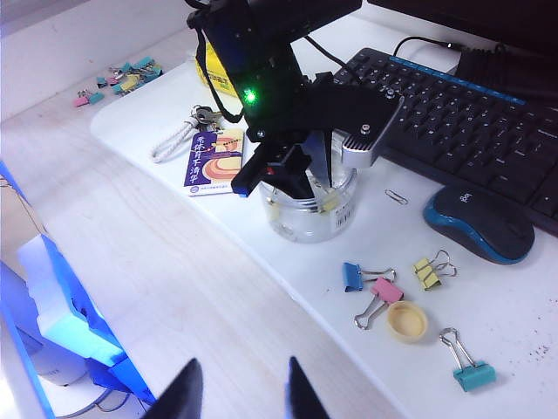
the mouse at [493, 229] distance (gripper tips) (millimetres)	323
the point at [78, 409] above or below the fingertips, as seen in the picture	below
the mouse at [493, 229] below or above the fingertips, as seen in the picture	above
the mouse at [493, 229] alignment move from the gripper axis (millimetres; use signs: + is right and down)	[189, 118]
